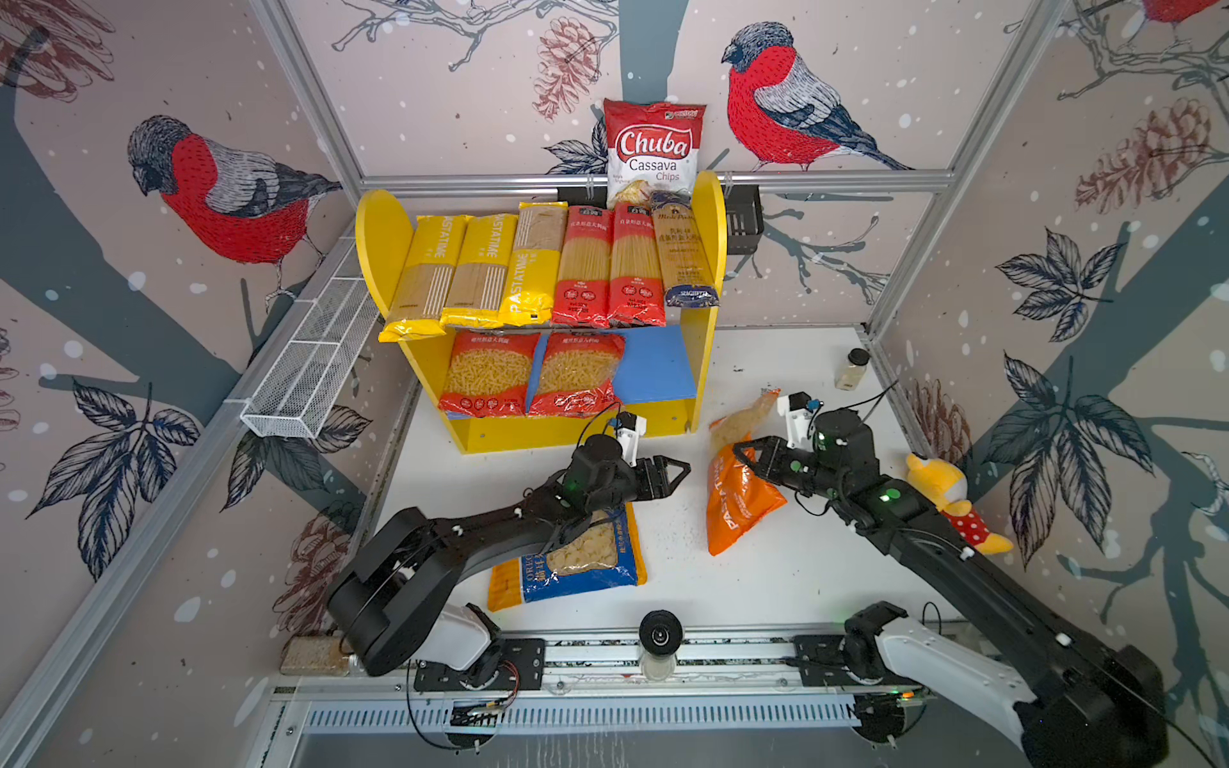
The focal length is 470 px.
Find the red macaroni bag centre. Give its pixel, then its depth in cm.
(488, 374), 91.1 cm
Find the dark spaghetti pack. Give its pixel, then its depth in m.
(689, 281), 0.698 m
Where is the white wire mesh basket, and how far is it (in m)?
(331, 338), 0.795 m
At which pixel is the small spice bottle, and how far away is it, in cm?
(849, 377), 105.8 cm
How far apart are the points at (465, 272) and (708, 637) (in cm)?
72.3
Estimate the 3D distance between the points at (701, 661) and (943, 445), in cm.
69.2
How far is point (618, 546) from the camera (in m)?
0.835
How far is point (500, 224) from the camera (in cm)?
80.8
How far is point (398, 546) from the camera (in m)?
0.455
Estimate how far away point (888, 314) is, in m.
1.216
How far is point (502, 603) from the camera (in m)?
0.793
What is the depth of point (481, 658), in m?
0.636
